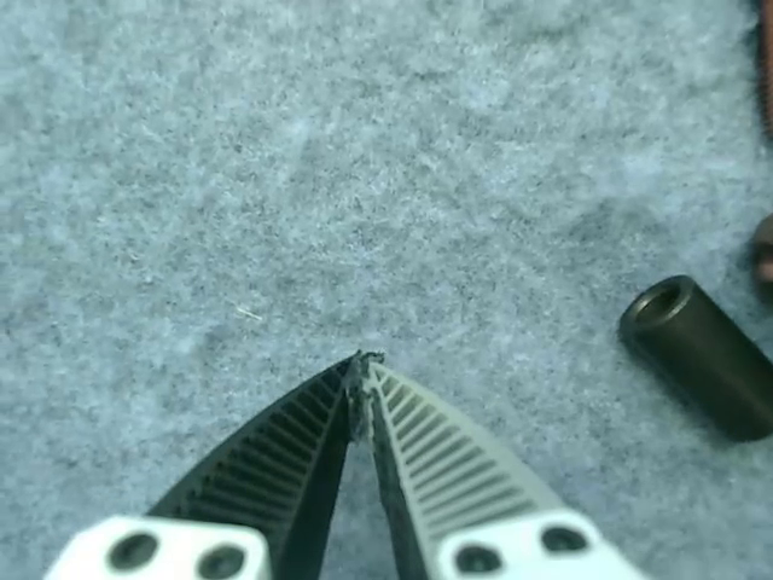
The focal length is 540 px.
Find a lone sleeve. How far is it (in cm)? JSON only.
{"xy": [701, 357], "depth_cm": 11.0}
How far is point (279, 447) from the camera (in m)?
0.096
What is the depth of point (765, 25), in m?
0.109
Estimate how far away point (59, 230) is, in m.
0.135
